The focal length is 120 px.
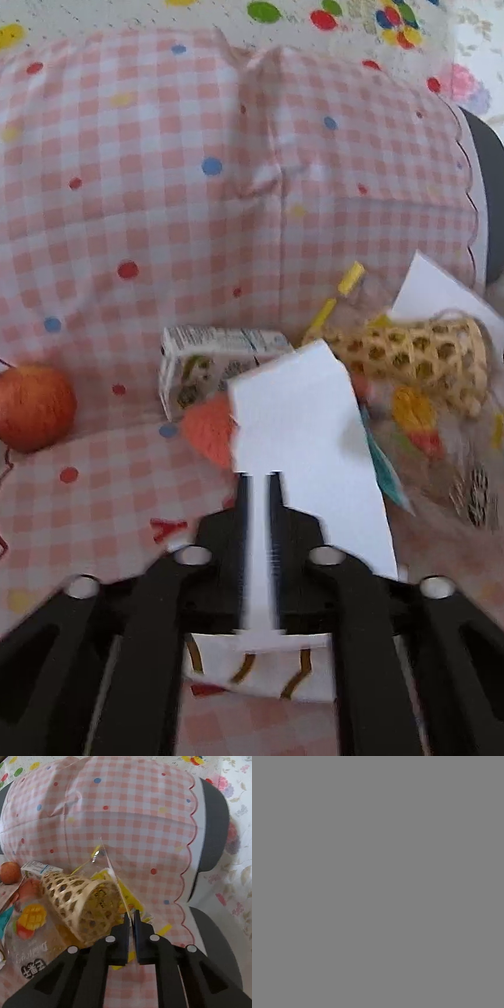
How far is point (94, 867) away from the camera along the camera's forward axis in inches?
10.39

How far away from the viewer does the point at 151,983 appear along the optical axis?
0.404 ft

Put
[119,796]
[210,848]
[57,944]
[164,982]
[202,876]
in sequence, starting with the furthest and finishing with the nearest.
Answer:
[202,876], [210,848], [119,796], [57,944], [164,982]

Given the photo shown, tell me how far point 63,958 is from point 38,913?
0.333ft

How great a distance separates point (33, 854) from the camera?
0.738ft

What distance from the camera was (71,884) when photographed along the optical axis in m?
0.138

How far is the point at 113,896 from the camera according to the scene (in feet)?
0.593

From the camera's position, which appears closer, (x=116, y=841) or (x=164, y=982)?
(x=164, y=982)

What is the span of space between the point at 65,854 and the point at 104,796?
150mm

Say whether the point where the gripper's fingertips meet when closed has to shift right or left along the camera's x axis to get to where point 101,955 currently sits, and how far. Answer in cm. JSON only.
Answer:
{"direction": "left", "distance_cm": 2.0}

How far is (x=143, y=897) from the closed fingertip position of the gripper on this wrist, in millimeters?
162

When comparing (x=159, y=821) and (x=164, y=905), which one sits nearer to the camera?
(x=159, y=821)

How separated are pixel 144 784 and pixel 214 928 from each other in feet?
1.175

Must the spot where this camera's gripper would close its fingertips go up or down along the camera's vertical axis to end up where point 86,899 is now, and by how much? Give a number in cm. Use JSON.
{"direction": "up", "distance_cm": 2.5}

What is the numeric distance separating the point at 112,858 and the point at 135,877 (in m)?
0.069

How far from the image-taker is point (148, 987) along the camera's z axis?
0.117m

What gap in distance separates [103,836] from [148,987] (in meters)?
0.274

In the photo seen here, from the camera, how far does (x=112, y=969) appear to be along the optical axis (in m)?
0.137

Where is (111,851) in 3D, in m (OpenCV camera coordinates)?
(-0.031, -0.063, 0.243)

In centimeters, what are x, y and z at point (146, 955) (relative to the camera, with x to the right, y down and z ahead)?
(1.3, 4.7, 6.5)

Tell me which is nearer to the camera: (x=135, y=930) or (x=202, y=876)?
(x=135, y=930)

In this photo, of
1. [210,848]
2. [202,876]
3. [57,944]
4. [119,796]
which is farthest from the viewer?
[202,876]

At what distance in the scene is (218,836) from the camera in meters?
0.212

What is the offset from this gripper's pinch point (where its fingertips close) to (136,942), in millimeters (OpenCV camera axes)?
(2, 1, -49)

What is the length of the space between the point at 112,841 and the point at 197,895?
21.14 inches

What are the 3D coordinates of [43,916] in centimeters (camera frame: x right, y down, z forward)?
(-10.9, 4.3, 12.5)

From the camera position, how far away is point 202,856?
23.6 centimetres
